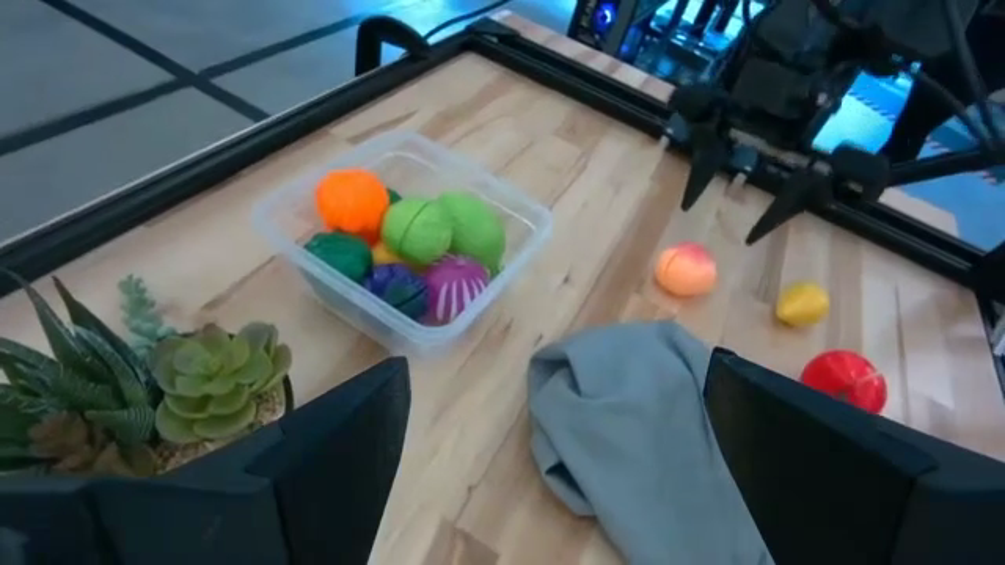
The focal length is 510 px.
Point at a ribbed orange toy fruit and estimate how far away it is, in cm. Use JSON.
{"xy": [350, 193], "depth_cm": 36.5}
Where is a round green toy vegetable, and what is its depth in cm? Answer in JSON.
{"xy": [416, 233], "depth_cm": 36.1}
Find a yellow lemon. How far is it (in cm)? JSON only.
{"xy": [801, 308], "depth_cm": 46.9}
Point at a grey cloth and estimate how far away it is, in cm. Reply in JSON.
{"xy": [622, 441], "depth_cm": 31.6}
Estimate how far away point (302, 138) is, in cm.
50.8
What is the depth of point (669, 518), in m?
0.30
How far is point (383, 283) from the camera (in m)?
0.34
